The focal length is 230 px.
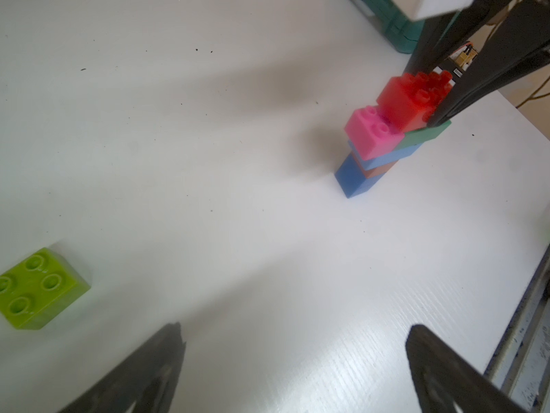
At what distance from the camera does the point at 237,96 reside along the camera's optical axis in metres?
0.272

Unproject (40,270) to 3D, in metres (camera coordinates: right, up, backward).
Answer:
(-0.140, -0.036, -0.152)

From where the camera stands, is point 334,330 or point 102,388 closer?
point 102,388

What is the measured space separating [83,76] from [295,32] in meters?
0.282

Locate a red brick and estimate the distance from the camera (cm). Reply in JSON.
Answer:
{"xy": [408, 100], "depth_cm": 15.2}

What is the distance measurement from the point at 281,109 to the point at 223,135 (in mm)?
82

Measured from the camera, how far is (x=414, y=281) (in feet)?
0.715

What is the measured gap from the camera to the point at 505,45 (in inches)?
4.37

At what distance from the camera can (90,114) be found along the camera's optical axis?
0.224 m

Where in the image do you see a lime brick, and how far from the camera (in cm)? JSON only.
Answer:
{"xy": [35, 288], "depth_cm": 14.9}

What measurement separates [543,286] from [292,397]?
0.327m

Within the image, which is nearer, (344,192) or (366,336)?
(366,336)

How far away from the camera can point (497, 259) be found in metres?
0.252

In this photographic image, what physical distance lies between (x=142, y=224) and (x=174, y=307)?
6.6 cm

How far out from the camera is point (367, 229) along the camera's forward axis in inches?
9.13

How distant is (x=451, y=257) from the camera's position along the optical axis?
239mm

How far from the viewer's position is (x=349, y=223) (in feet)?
0.757

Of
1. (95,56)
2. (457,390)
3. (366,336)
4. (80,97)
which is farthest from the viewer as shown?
(95,56)

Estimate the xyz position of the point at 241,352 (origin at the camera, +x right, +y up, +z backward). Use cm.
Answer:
(-2.3, -9.8, -16.8)
